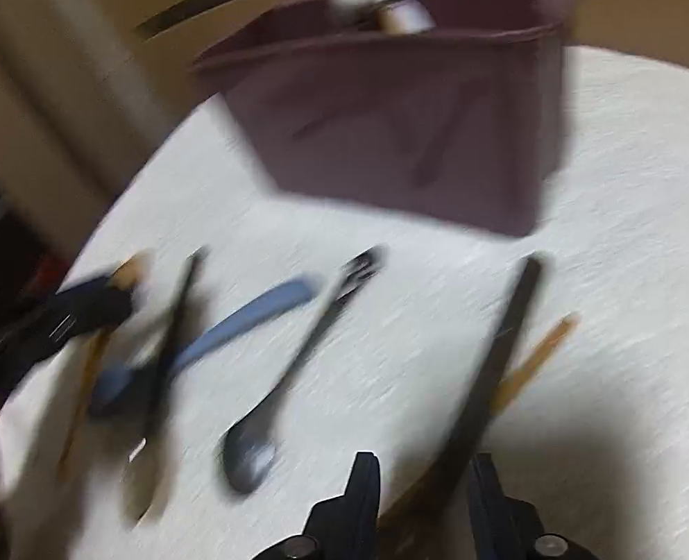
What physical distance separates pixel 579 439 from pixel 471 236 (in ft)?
0.356

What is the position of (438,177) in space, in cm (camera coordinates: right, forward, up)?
(4.1, 18.9, 4.8)

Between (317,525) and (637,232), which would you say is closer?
(317,525)

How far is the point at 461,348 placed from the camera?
168 millimetres

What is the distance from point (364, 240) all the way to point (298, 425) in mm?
100

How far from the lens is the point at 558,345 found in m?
0.154

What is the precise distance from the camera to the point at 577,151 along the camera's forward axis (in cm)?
21.5

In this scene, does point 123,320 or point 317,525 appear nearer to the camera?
point 317,525

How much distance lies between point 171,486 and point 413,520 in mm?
120

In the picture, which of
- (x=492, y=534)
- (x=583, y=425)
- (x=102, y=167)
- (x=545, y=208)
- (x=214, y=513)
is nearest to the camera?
(x=492, y=534)

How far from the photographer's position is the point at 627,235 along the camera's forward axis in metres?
0.172

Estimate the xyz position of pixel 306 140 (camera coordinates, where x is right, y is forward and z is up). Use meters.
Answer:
(-0.022, 0.216, 0.073)

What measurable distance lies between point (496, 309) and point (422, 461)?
7.1 cm

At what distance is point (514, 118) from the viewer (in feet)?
0.465

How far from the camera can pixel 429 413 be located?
157mm

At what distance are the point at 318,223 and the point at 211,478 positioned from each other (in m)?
0.146

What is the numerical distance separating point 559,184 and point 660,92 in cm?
14.9

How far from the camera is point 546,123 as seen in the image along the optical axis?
15.0 centimetres

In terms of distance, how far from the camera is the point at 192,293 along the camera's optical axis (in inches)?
9.84

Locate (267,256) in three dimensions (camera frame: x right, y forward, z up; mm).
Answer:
(-44, 243, 14)

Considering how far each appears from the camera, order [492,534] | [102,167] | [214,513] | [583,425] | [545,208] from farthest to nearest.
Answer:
[102,167], [545,208], [214,513], [583,425], [492,534]

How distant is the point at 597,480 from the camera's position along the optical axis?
118mm

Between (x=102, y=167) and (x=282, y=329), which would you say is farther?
(x=102, y=167)
